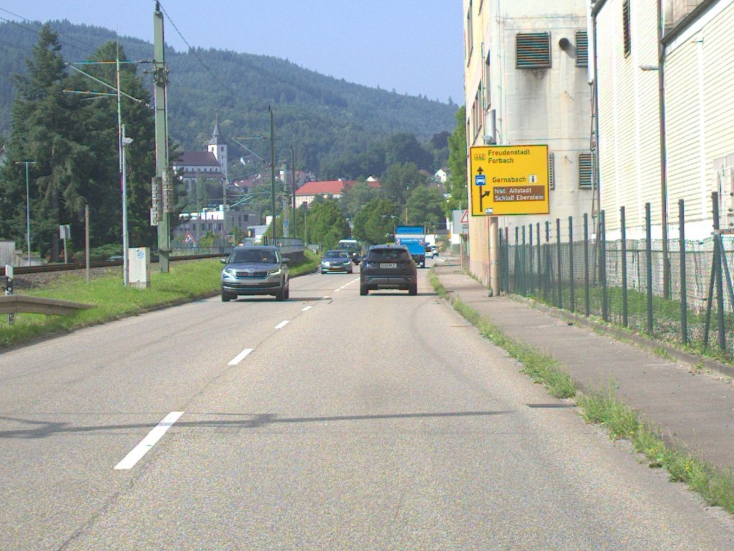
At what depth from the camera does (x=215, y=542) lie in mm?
10677

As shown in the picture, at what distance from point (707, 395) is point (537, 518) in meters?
7.99

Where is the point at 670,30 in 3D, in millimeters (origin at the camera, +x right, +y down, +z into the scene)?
(5883, -4710, 39709)

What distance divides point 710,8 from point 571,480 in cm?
2323

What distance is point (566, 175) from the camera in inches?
2274

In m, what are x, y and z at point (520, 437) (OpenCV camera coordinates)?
(1.23, 1.28, 16.44)

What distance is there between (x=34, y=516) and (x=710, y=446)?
5342 mm

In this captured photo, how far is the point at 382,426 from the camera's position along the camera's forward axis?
17.3m

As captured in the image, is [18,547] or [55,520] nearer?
[18,547]

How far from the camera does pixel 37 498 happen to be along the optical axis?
12.6 meters

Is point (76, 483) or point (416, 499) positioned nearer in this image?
point (416, 499)

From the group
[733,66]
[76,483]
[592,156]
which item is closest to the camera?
[76,483]

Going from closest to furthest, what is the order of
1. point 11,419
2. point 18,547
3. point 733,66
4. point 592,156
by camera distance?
1. point 18,547
2. point 11,419
3. point 733,66
4. point 592,156

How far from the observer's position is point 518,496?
1275 centimetres

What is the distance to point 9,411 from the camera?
18986mm

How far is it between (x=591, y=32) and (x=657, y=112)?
2064 centimetres

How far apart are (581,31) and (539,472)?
4985 centimetres

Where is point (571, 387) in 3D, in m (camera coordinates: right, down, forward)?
(2.17, 1.18, 21.72)

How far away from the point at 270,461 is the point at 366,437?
65.2 inches

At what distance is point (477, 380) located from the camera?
23.6 m

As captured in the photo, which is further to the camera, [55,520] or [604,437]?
[604,437]

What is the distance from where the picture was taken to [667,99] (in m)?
40.5

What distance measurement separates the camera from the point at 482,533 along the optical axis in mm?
11043
